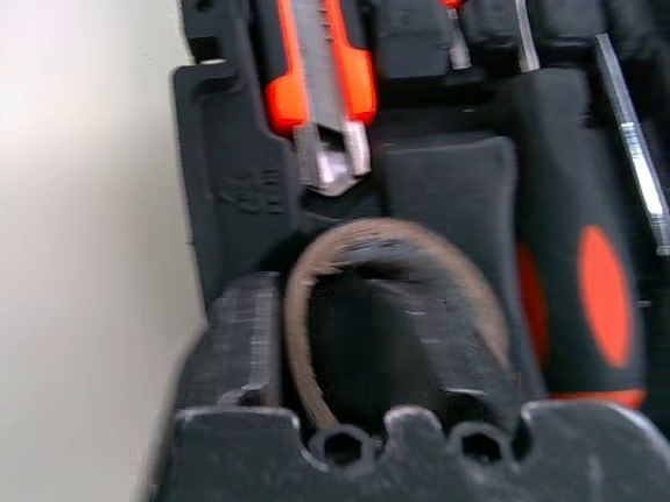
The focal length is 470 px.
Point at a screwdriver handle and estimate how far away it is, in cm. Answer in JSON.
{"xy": [578, 280], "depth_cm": 10.9}
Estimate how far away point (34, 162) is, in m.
0.139
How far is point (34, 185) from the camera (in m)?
0.137
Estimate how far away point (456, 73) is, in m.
0.130
